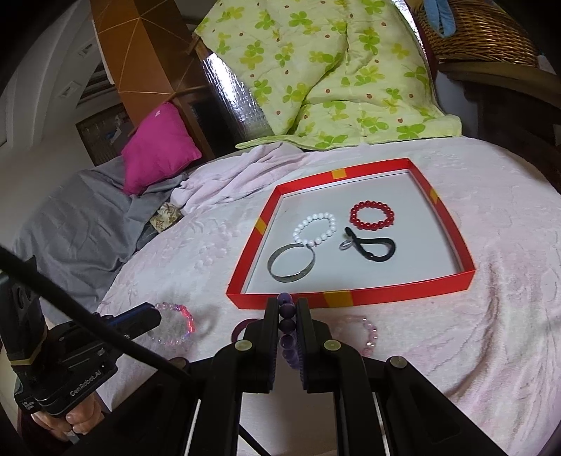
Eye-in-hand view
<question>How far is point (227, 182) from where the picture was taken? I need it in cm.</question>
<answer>59.4 centimeters</answer>
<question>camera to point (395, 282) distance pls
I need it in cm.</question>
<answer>19.7 centimeters</answer>
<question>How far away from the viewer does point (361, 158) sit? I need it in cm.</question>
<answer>47.1 centimeters</answer>
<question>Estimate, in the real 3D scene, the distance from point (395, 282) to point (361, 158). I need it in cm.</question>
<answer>38.2 centimeters</answer>
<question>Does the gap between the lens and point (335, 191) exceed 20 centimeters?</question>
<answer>yes</answer>
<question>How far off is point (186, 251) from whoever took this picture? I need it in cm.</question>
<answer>42.8 centimeters</answer>
